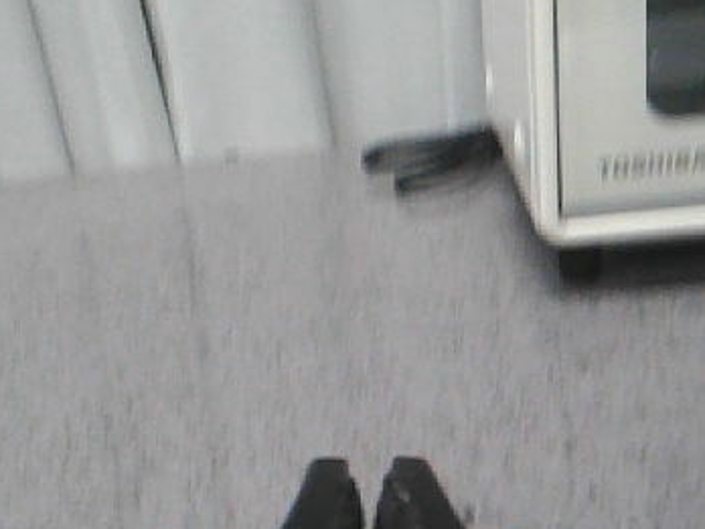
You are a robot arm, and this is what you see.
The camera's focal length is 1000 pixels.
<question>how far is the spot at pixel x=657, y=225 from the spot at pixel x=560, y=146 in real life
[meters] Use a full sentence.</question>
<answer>A straight line from the spot at pixel x=560, y=146 to the spot at pixel x=657, y=225 would be 0.048 m long.</answer>
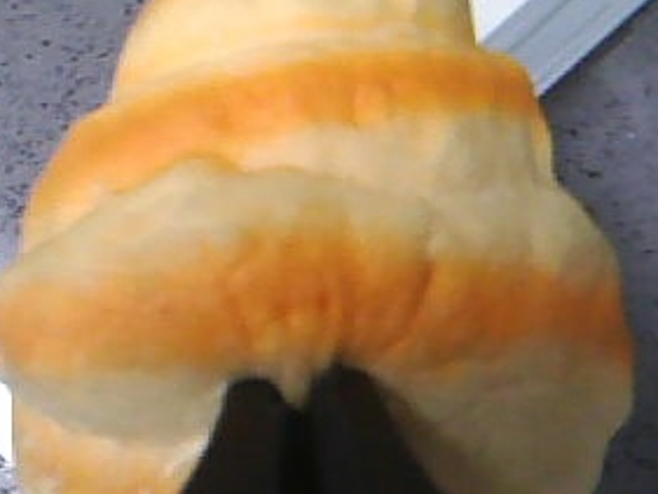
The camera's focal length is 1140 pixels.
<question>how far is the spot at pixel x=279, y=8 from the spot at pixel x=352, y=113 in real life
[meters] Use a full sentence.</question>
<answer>A straight line from the spot at pixel x=352, y=113 to the spot at pixel x=279, y=8 would be 0.019 m long.</answer>
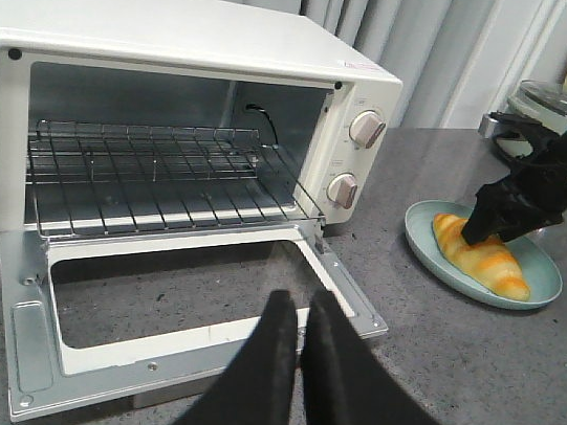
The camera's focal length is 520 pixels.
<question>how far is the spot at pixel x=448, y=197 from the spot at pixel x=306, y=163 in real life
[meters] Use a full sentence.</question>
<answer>A straight line from the spot at pixel x=306, y=163 to the spot at pixel x=448, y=197 would be 0.343 m long.</answer>
